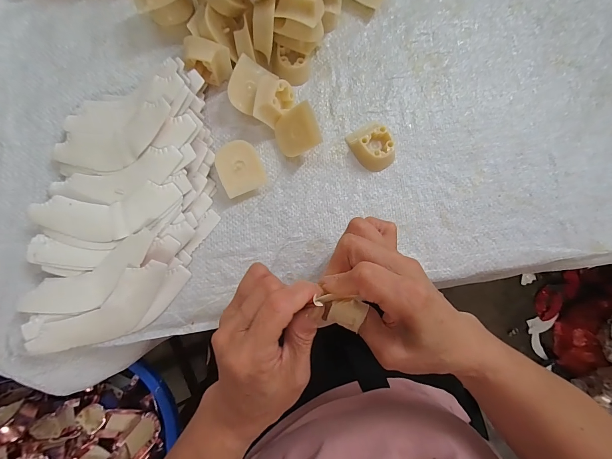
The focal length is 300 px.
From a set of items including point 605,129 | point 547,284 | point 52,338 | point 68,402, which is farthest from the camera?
point 547,284

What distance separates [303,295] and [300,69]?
0.23 m

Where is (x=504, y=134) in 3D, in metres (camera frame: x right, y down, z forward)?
(0.207, -0.098, 0.307)

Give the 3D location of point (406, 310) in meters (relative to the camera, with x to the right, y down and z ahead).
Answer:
(0.058, 0.046, 0.170)

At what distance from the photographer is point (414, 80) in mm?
309

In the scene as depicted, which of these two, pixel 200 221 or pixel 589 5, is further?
pixel 589 5

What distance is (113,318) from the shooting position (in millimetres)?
242

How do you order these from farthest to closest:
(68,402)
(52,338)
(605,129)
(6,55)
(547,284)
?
(547,284)
(68,402)
(605,129)
(6,55)
(52,338)

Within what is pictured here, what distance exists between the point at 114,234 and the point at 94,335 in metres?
0.08

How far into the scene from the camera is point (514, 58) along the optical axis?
0.32m

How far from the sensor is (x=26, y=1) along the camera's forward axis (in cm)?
28.7

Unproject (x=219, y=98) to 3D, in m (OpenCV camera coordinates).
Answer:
(-0.086, -0.129, 0.292)

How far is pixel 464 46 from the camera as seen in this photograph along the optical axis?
318 millimetres

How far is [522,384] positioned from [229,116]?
325mm

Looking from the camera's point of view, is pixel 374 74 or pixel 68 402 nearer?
pixel 374 74

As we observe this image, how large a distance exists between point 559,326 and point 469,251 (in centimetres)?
106.9

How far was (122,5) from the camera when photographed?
292mm

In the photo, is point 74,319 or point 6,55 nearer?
point 74,319

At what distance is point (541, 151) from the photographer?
0.31m

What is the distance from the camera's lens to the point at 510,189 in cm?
29.9

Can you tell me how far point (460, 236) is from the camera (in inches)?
11.41

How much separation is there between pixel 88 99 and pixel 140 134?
88 millimetres

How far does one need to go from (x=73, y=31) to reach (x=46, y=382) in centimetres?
33.0
